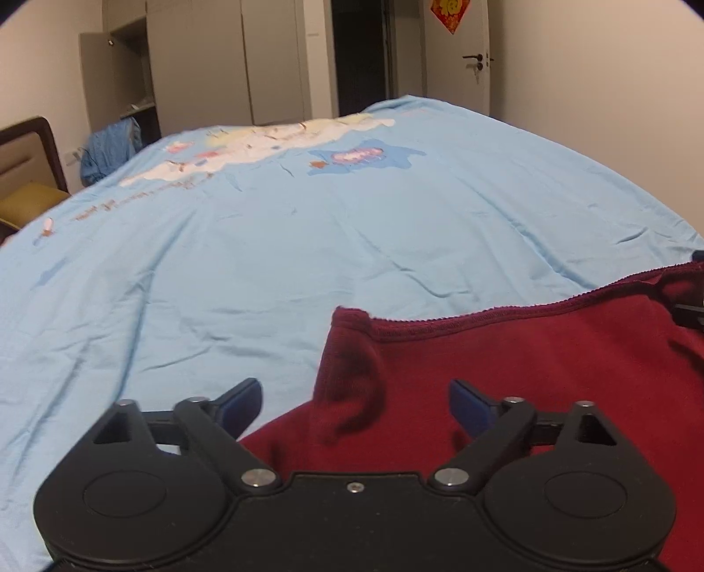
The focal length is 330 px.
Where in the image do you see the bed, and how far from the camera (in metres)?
[263,263], 0.352 metres

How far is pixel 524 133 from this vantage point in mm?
743

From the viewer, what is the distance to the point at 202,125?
2281 mm

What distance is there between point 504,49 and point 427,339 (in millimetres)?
2724

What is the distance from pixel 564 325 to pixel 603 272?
0.152 m

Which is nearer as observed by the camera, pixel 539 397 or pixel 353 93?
pixel 539 397

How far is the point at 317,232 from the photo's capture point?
1.316ft

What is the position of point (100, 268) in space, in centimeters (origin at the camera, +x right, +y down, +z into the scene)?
(-37.7, -5.3, 36.8)

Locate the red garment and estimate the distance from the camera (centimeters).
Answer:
(528, 374), 19.6 centimeters

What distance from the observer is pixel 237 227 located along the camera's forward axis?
434 millimetres

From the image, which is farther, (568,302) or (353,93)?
(353,93)

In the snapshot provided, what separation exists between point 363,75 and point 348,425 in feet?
15.146

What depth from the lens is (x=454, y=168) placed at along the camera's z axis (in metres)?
0.569

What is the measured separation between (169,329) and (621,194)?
2.504 feet

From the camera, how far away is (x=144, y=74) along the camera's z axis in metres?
2.237

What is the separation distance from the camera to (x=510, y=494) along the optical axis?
0.055 m

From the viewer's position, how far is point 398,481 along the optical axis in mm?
62

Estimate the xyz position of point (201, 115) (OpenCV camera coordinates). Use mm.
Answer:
(-1352, -1609, 2228)

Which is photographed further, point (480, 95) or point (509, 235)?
point (480, 95)
